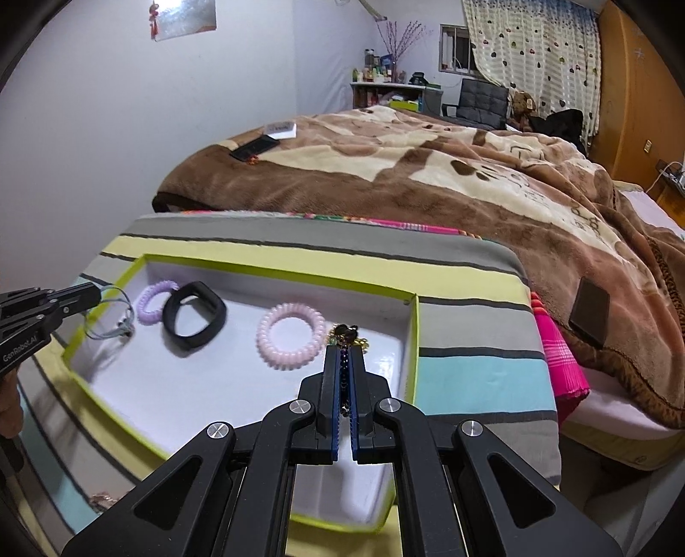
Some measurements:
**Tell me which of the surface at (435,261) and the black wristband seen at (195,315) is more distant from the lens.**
The surface at (435,261).

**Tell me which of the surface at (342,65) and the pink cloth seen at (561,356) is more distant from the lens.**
The surface at (342,65).

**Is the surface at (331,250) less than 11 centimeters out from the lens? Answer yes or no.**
No.

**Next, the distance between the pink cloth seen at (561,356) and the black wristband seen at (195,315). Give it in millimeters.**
405 millimeters.

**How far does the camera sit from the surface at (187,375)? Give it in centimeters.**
16.3 centimeters.

